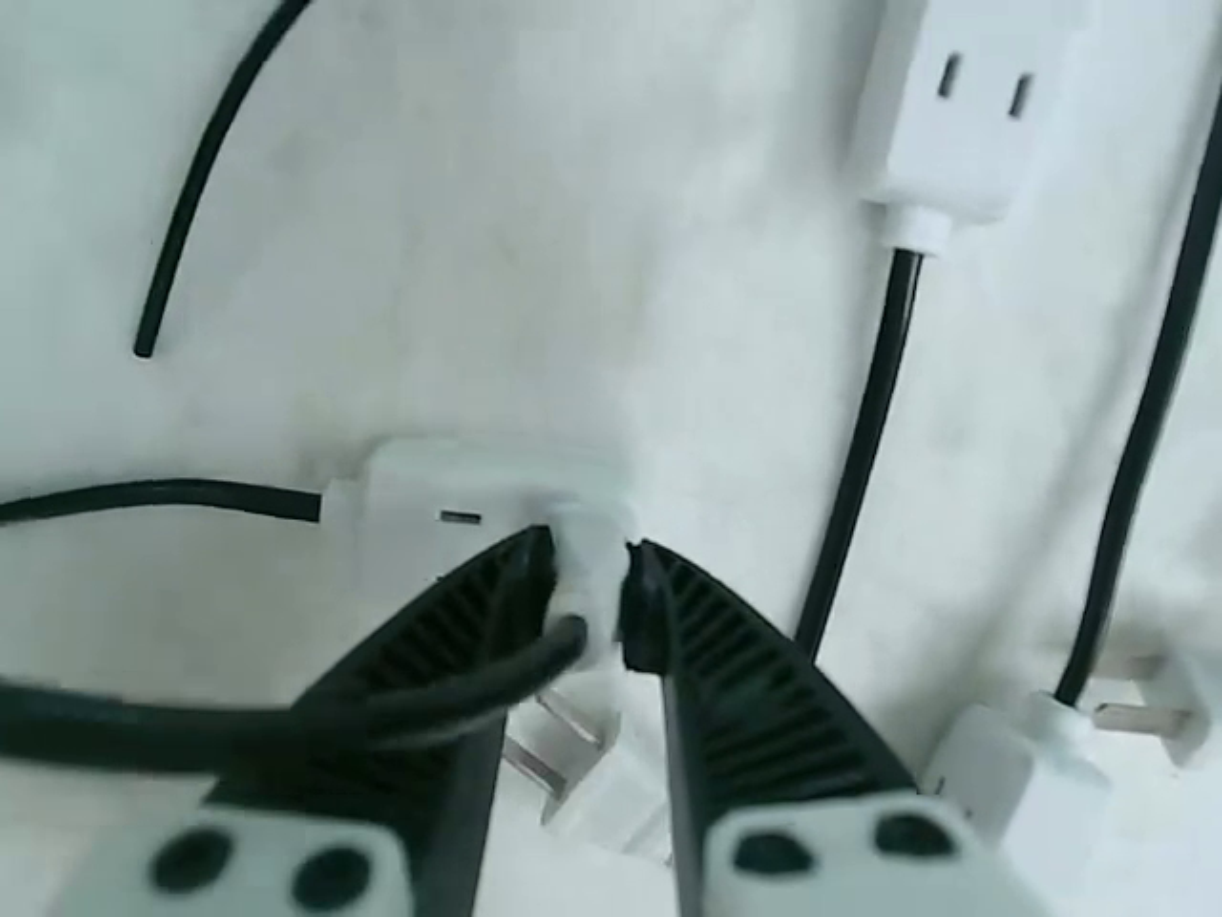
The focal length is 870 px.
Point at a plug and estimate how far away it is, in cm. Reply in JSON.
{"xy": [1020, 778], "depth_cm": 14.1}
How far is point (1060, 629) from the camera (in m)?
0.163
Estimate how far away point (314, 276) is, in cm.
15.7
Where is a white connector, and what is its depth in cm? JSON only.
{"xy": [965, 81], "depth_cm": 13.0}
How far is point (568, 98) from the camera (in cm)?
14.8
